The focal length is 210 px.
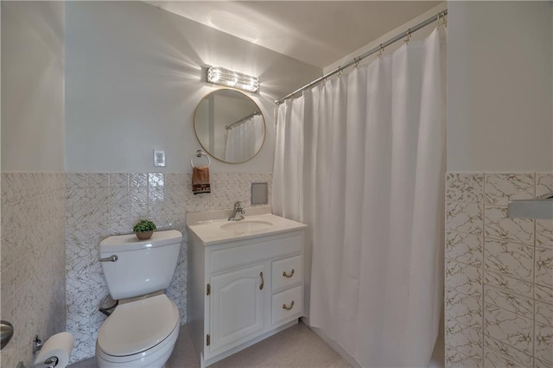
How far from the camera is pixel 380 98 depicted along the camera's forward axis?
120 centimetres

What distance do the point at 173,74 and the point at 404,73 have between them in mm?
1568

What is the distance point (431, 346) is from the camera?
3.24 feet

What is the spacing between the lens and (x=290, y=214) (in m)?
1.89

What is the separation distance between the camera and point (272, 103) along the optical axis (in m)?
2.08

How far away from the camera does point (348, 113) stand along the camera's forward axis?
4.47 ft

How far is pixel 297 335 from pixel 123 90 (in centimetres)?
220

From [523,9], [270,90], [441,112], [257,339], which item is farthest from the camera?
[270,90]

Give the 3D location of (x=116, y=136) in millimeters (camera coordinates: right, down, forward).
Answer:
(-1098, -329, 1426)

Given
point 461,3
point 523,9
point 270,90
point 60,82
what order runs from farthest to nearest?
1. point 270,90
2. point 60,82
3. point 461,3
4. point 523,9

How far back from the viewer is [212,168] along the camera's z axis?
5.82ft

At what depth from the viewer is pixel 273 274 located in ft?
4.92

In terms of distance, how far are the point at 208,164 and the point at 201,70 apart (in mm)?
776

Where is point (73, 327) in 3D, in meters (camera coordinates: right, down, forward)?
(-1.29, 0.92, 1.33)

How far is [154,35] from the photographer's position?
1532 millimetres

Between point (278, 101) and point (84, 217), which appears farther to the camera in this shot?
point (278, 101)

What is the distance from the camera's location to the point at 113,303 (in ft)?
4.66

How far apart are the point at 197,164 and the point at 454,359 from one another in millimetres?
1795

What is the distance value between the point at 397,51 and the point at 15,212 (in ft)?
5.93

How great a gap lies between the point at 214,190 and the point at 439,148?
1537 millimetres

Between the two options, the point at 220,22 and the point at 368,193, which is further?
the point at 220,22

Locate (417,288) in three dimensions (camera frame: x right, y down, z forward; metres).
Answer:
(0.68, 0.51, 1.00)

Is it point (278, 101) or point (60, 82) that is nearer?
point (60, 82)
